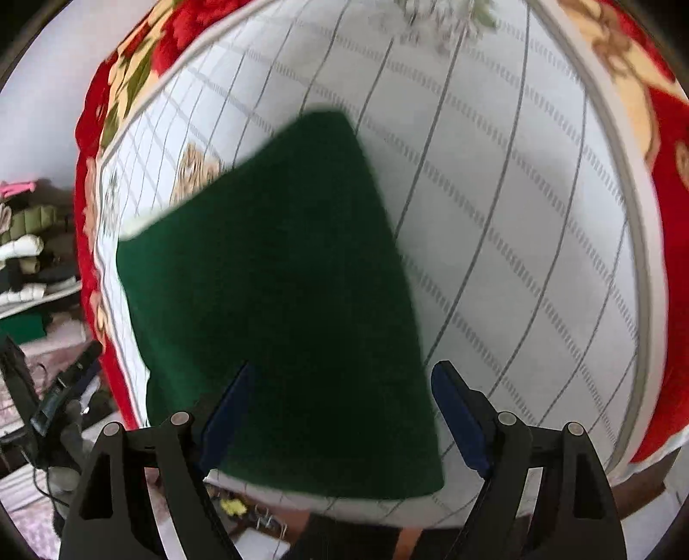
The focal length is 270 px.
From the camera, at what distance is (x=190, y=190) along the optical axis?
277 millimetres

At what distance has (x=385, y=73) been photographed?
0.17 m

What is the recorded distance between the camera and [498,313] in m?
0.18

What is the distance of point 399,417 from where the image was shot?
0.17m

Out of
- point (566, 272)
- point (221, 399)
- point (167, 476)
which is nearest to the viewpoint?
point (167, 476)

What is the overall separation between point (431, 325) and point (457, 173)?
120 mm

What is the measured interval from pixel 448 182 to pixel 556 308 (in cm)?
13.0

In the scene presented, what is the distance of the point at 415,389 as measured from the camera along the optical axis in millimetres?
173

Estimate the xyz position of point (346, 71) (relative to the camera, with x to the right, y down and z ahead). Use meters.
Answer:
(0.003, -0.204, 0.180)

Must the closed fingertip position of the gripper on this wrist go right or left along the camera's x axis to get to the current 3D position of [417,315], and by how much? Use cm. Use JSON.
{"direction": "right", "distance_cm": 5.7}

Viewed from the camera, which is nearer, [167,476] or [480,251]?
[167,476]

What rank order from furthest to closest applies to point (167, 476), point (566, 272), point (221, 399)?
1. point (566, 272)
2. point (221, 399)
3. point (167, 476)

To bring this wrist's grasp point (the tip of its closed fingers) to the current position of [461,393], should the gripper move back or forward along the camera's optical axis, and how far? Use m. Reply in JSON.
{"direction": "back", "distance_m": 0.046}

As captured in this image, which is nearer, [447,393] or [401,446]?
[447,393]

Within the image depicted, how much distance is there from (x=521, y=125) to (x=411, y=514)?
1.295ft

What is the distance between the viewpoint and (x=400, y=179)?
0.626ft

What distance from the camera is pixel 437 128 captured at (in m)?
0.17

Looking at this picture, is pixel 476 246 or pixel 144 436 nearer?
pixel 144 436

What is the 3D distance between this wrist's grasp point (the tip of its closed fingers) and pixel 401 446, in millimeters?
103

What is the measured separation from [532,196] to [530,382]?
14.8 cm

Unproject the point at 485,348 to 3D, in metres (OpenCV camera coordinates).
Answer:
(0.112, 0.044, 0.186)

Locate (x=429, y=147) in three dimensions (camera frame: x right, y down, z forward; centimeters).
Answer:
(6.6, -11.3, 17.5)

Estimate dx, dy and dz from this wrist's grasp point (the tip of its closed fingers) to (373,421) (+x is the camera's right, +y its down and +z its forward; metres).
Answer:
(0.020, 0.057, 0.047)

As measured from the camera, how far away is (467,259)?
7.18 inches

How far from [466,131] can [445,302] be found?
13.6 centimetres

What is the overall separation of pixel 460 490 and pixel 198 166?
0.47 meters

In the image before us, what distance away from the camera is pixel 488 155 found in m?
0.16
